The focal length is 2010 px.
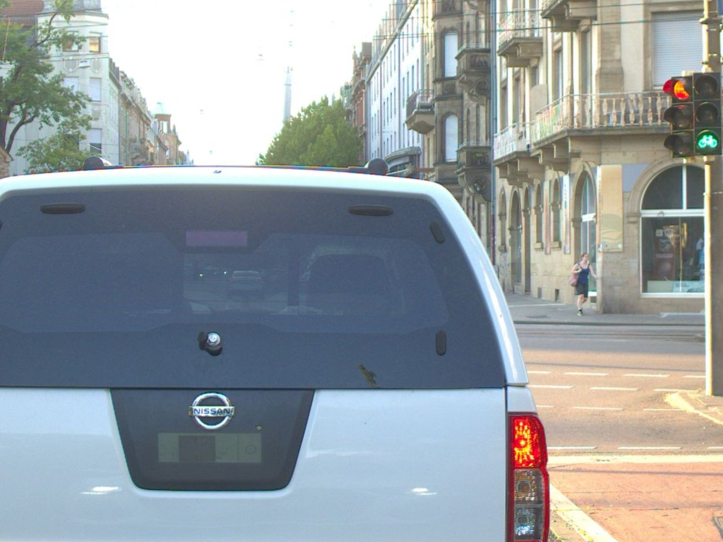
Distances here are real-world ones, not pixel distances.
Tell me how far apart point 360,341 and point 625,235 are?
4615 centimetres

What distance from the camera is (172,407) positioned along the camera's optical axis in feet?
16.6

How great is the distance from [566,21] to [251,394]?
5707 centimetres

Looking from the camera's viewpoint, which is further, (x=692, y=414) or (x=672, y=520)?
(x=692, y=414)

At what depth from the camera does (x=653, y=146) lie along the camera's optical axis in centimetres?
5107

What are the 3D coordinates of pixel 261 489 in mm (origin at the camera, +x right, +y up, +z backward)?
(-252, -548, -5050)

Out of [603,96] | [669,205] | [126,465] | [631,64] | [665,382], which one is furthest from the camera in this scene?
[669,205]

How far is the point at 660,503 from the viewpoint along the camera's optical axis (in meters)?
11.9

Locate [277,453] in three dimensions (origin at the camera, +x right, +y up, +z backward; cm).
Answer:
(-21, -45, -500)

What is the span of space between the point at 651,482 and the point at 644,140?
128 ft

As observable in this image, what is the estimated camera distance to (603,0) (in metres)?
52.2

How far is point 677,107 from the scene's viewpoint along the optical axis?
5046cm

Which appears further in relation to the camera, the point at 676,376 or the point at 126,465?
the point at 676,376

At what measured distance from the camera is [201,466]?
504 cm

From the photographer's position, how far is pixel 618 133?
2023 inches

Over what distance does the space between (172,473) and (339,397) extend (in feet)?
1.51

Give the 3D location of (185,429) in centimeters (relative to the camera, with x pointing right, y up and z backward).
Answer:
(-44, -40, -503)

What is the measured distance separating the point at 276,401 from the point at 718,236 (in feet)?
191

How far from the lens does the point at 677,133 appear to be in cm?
5083

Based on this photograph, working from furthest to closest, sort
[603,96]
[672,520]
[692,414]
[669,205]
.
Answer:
1. [669,205]
2. [603,96]
3. [692,414]
4. [672,520]

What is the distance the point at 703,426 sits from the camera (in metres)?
16.8

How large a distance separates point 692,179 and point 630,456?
48.4m
